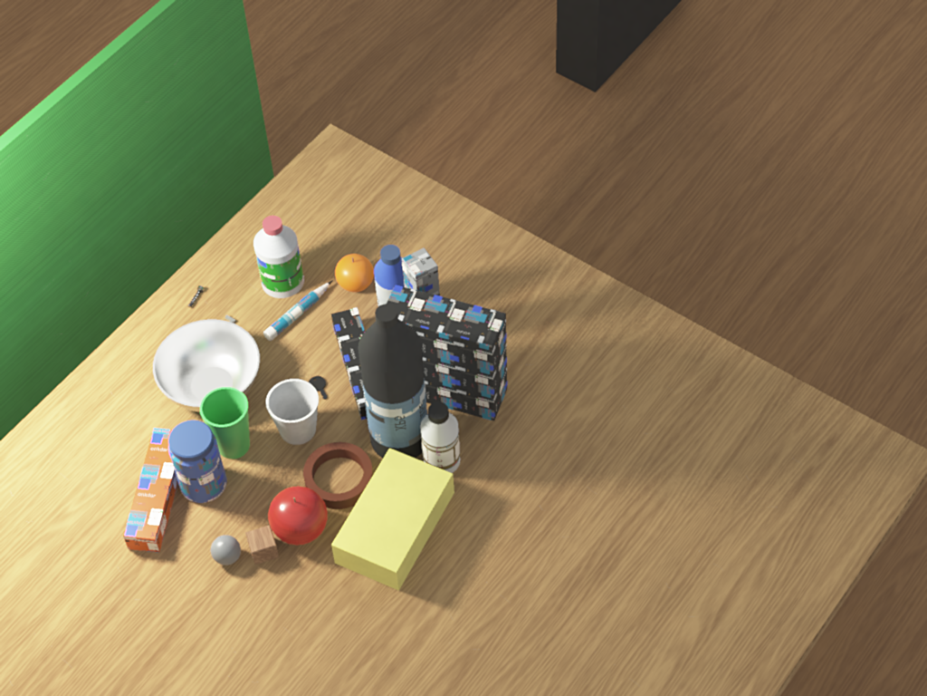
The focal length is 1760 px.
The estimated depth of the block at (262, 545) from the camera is 2.49 m.
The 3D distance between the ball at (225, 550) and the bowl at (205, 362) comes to 0.36 m.
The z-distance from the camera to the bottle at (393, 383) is 2.44 m.
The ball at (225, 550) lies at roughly 2.49 m from the camera.
